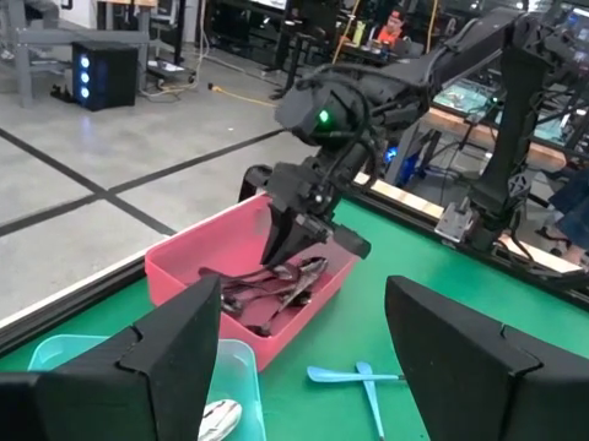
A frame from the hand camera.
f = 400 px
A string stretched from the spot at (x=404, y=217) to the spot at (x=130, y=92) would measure 298.0 centimeters.
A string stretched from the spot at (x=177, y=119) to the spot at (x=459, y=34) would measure 294.7 centimeters.
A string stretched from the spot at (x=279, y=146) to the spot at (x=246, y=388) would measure 288.2 centimeters.
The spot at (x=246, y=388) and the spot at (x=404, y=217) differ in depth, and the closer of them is the spot at (x=246, y=388).
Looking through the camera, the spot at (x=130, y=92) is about 313.8 centimeters away.
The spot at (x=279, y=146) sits 315.7 centimeters from the camera.
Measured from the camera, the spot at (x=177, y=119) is 314.3 centimeters away.
